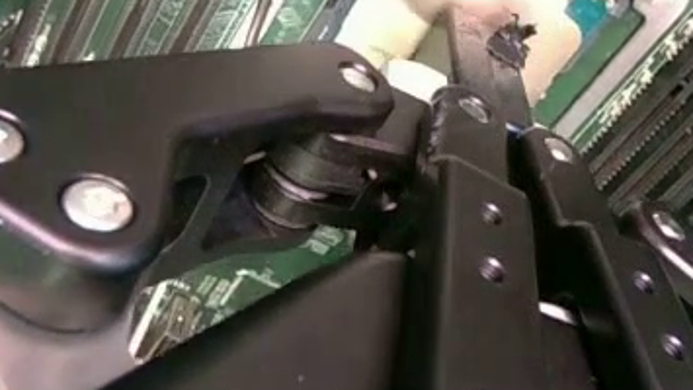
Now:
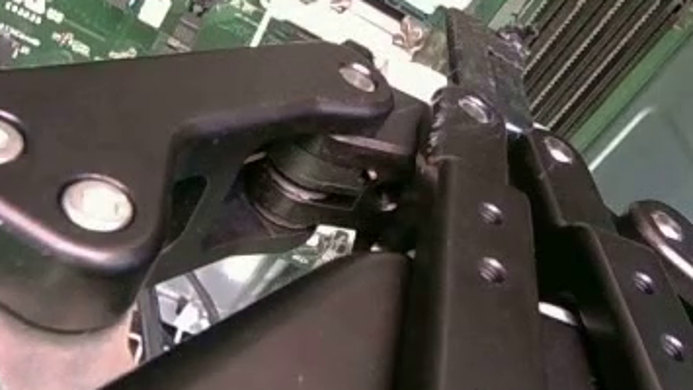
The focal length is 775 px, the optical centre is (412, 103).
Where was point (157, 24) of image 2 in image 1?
hidden
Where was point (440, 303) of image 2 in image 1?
on the gripper
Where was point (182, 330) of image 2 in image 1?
out of view
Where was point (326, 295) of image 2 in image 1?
on the gripper
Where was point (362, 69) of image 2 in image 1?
on the gripper
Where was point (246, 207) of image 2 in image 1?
on the gripper
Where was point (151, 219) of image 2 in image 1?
on the gripper
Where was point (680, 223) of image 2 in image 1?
on the gripper
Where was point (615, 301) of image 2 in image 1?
on the gripper
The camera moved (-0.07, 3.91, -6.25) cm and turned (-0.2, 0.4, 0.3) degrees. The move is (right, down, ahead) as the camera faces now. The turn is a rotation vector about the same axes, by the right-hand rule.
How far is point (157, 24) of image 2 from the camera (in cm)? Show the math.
Same point in image 1: hidden, so can't triangulate
Depth by eye ~ 22.3 cm
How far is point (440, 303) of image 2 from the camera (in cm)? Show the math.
Same point in image 1: it moves with the camera, so can't triangulate
Depth by eye ~ 7.3 cm
